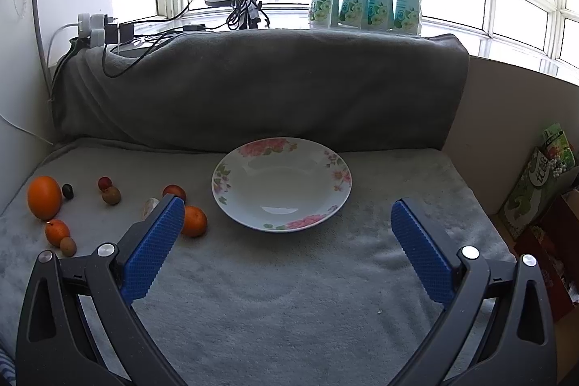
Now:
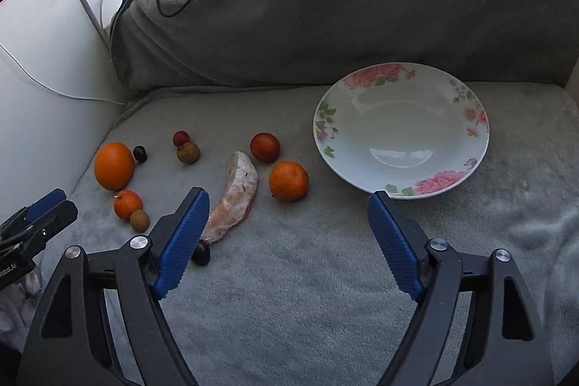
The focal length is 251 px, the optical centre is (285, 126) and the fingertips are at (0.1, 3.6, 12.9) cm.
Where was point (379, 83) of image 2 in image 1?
[266, 153]
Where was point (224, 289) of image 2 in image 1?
[142, 301]
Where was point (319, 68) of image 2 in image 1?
[221, 137]
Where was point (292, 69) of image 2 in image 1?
[198, 137]
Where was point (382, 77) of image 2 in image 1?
[269, 149]
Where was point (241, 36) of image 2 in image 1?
[163, 105]
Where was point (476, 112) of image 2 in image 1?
[342, 173]
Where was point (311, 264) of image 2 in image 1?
[209, 282]
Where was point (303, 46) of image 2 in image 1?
[209, 120]
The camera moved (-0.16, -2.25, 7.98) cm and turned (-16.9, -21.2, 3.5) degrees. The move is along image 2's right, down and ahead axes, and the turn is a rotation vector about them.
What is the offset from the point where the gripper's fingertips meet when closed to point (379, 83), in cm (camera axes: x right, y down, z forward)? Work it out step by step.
Match in image 1: (266, 153)
Lens distortion: too large to triangulate
Depth ≈ 28.0 cm
Right of the camera ≈ 11.1 cm
Down from the camera ≈ -5.2 cm
Offset = (right, down, depth) − fingertips = (11.1, -5.2, 28.0) − (0.1, 3.6, 12.9) = (11.0, -8.8, 15.1) cm
Would closing now pinch that exact spot? no
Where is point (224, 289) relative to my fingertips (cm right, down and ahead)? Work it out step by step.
Match in image 1: (142, 301)
Lens distortion: too large to triangulate
Depth ≈ 17.9 cm
Right of the camera ≈ -5.3 cm
Down from the camera ≈ 14.1 cm
Offset = (right, down, depth) − fingertips = (-5.3, 14.1, 17.9) − (0.1, 3.6, 12.9) = (-5.4, 10.5, 5.0) cm
Would closing now pinch that exact spot? no
